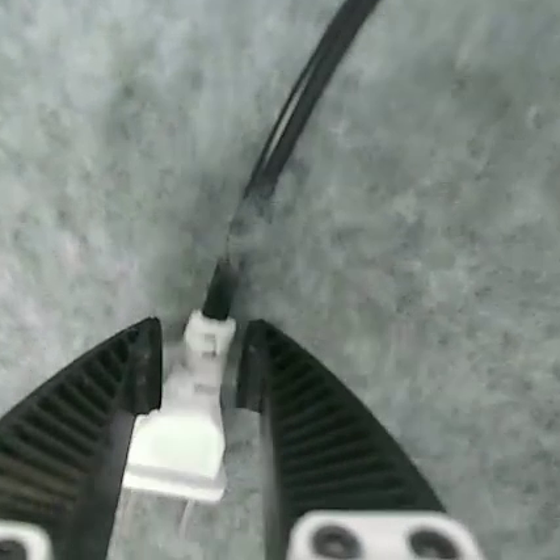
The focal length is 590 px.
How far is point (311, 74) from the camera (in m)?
0.108
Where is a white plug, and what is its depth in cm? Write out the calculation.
Location: (177, 447)
Edges: (171, 496), (205, 317)
Size in the image = sqrt((205 - 171)^2 + (496 - 317)^2) = 182 px
Physical size ≈ 3.6 cm
Distance from the camera = focal length * physical size / size in the image = 590 * 3.6 / 182 = 11.7 cm
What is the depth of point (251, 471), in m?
0.139
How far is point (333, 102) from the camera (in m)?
0.110
